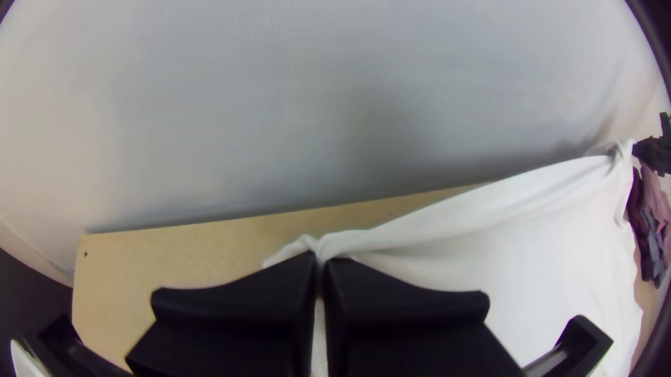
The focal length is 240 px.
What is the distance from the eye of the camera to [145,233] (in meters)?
0.20

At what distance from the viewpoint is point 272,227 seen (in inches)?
7.93

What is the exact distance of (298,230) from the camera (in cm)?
19.9

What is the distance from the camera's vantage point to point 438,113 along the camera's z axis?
0.18 m

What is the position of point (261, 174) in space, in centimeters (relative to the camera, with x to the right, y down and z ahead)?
(-4.9, -1.6, 20.3)

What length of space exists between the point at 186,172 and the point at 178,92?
0.256 feet

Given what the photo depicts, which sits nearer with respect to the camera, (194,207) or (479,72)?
(479,72)

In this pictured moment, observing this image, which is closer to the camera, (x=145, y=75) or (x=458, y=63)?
(x=145, y=75)

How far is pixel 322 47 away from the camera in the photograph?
0.403ft

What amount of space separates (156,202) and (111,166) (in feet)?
0.21

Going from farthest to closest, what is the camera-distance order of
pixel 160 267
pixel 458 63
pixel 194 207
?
1. pixel 194 207
2. pixel 160 267
3. pixel 458 63

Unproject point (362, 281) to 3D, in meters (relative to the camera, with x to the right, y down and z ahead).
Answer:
(0.012, 0.024, 0.063)

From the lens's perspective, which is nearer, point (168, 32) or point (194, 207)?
point (168, 32)

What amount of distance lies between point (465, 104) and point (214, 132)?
20.6 centimetres

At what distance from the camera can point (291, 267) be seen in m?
0.08

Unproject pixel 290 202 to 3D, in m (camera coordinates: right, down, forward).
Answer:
(-0.026, 0.008, 0.224)

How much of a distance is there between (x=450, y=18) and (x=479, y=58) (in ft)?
0.15

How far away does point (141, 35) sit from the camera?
0.289 ft

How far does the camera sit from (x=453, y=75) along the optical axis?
0.15 meters

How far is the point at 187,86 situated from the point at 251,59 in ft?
0.15

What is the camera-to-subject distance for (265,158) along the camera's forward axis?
19.1cm

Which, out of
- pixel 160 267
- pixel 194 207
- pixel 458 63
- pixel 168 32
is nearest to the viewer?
pixel 168 32

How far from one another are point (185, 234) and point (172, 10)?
188 mm
